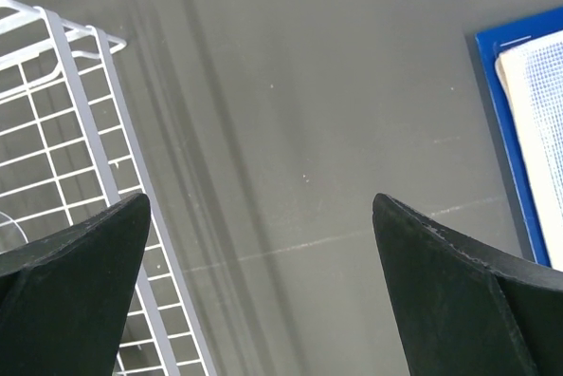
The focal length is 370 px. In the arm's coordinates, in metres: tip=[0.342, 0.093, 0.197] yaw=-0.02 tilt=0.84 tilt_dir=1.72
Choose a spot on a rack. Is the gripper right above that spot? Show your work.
Rack: at (62, 63)
Spot straight below the gripper: (302, 164)
Gap right in the picture ≈ -0.147 m
Gap up in the picture ≈ 0.072 m
Picture right, in the arm's axes = (cos(yaw), sin(yaw)) = (cos(-0.02), sin(-0.02)) = (1.000, -0.020)
Picture up, in the arm's axes = (-sin(yaw), cos(yaw)) = (0.020, 1.000)
Move = gap right × picture right + gap up × picture up = -0.147 × (1.000, -0.020) + 0.072 × (0.020, 1.000) = (-0.146, 0.075) m
Goal = tip + move = (0.342, 0.093) + (-0.146, 0.075) = (0.196, 0.168) m
Distance to move = √((-0.146)² + 0.075²) = 0.164 m
Lined up (within 0.02 m)? 0.164 ≥ 0.02, so no
